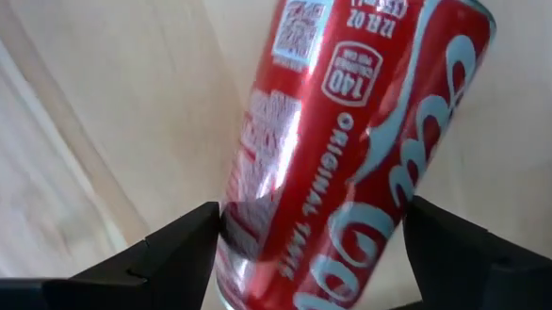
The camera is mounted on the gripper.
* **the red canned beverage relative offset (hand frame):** right: 0.01 metres, then up: 0.03 metres, then back: 0.02 metres
